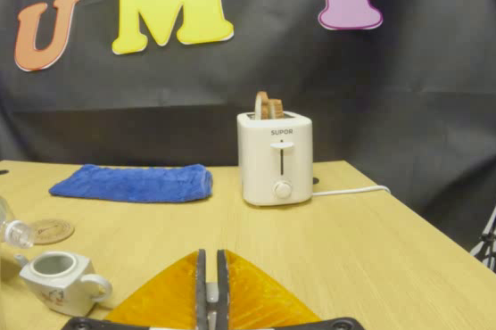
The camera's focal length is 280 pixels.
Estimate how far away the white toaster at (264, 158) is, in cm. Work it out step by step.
Real size ≈ 12.7 cm
Opposite edges: (238, 159), (312, 157)
Apparent size = sqrt((312 - 238)^2 + (159 - 157)^2) = 74 px
Depth = focal length * real size / apparent size = 280 * 12.7 / 74 = 48.1 cm
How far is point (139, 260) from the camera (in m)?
0.312
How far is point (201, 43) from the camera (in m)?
0.701
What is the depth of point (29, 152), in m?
0.874
